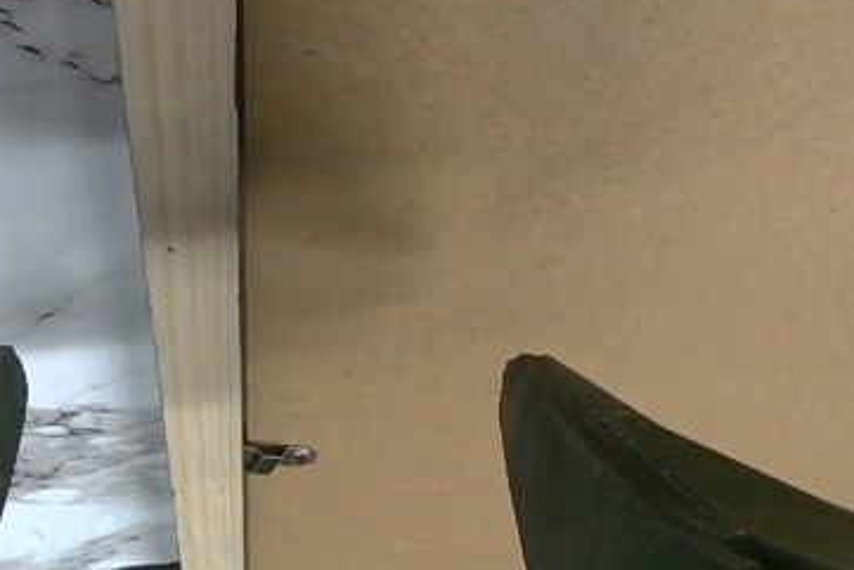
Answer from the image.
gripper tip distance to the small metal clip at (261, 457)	0.07 meters
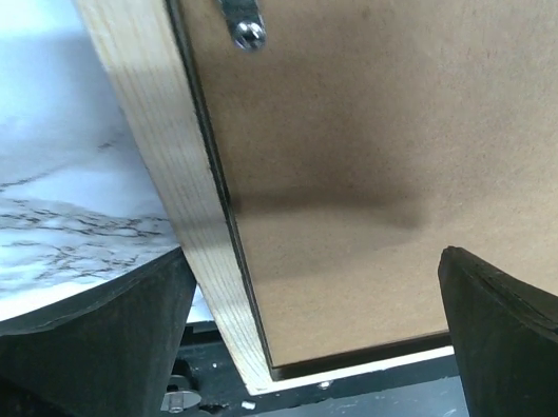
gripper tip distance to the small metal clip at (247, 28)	0.08 meters
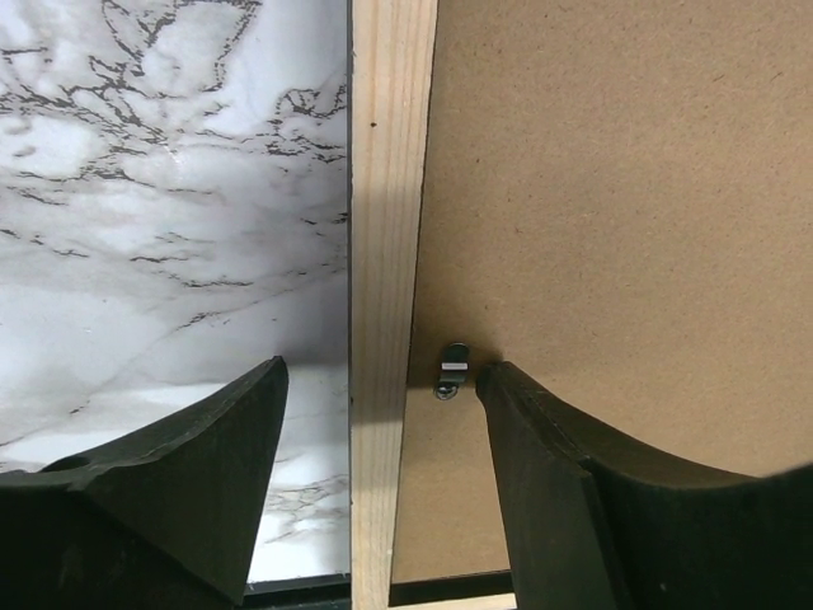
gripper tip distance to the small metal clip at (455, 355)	0.02 meters
